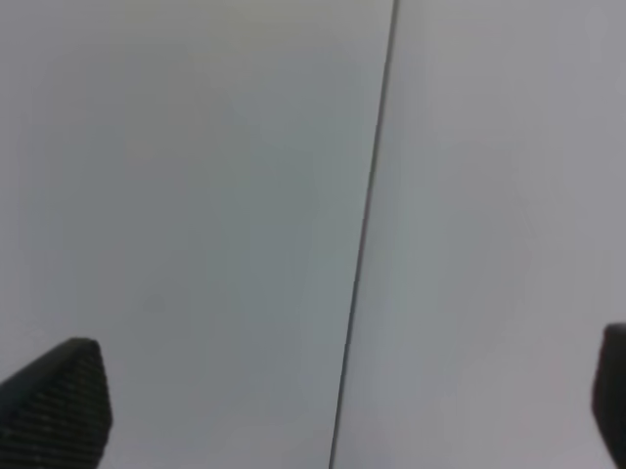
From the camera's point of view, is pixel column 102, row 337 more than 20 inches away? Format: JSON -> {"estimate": false}
